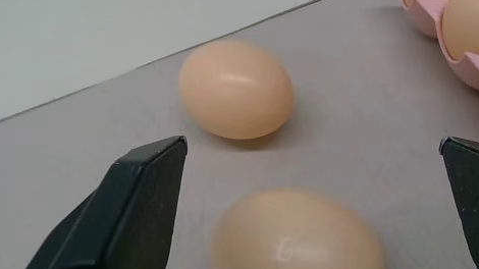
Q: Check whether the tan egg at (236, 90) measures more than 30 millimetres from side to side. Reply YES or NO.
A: YES
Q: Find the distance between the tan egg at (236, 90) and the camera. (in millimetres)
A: 150 millimetres
